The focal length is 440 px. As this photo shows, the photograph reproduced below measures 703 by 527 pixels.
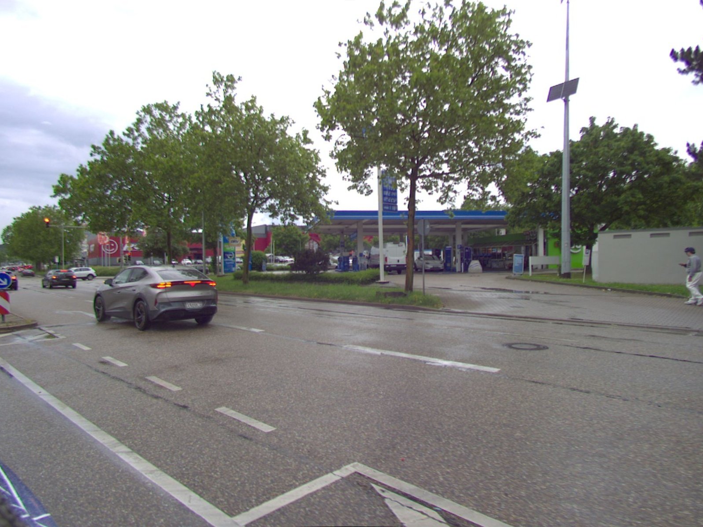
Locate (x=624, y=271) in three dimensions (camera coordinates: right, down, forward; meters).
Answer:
(13.98, 0.39, 22.41)

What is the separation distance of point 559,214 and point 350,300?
20.4 m

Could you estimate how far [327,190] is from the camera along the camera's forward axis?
96.1 ft

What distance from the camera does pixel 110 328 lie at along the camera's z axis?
11759 mm

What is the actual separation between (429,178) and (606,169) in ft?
45.7

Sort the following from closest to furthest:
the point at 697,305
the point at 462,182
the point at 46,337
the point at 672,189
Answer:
the point at 46,337
the point at 697,305
the point at 462,182
the point at 672,189

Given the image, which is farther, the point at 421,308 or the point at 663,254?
the point at 663,254

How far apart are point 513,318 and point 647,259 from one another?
13336 mm

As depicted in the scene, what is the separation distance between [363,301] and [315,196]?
39.0 ft

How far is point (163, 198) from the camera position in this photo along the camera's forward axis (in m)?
31.9

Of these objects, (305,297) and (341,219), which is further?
(341,219)

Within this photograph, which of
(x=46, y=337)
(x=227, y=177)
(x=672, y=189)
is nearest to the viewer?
(x=46, y=337)

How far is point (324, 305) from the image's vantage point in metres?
19.0

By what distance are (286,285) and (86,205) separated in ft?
60.3

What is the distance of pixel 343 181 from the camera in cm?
2197

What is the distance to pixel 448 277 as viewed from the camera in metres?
35.0

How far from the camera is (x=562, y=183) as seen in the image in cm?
2737

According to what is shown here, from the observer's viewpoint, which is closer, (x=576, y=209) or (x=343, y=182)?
(x=343, y=182)

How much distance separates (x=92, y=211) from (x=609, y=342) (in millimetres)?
31587

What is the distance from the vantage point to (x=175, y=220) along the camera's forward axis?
3133 centimetres

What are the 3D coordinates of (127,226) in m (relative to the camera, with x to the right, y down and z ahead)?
(-16.16, -2.57, 31.71)

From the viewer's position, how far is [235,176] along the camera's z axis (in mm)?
24127

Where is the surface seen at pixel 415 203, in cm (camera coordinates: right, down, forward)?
(266, -239, 1810)
